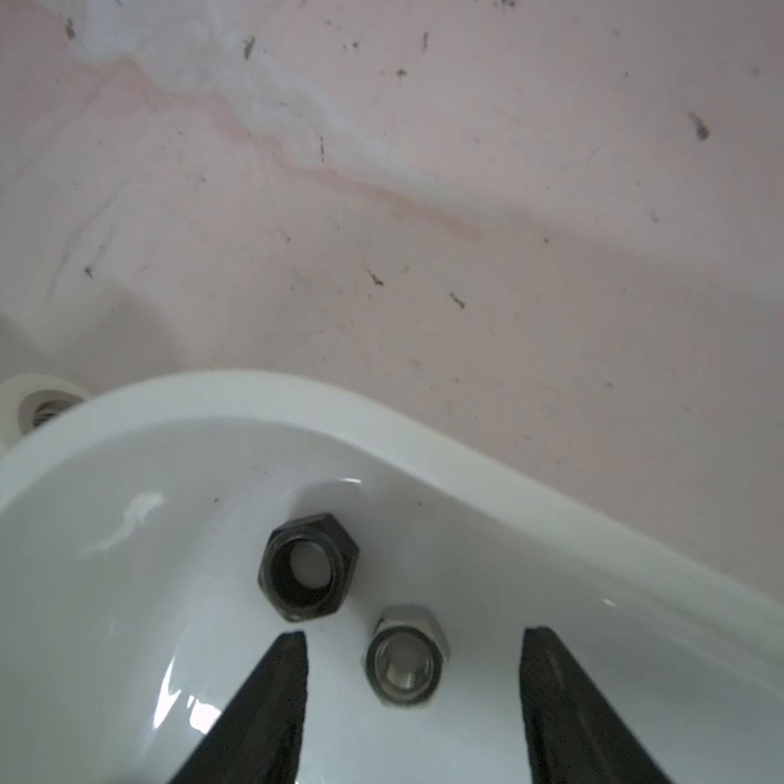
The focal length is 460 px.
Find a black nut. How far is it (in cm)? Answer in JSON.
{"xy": [310, 555], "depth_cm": 11.1}
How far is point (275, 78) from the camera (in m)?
0.129
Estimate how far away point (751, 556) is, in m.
0.110
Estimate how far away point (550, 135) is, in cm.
12.2
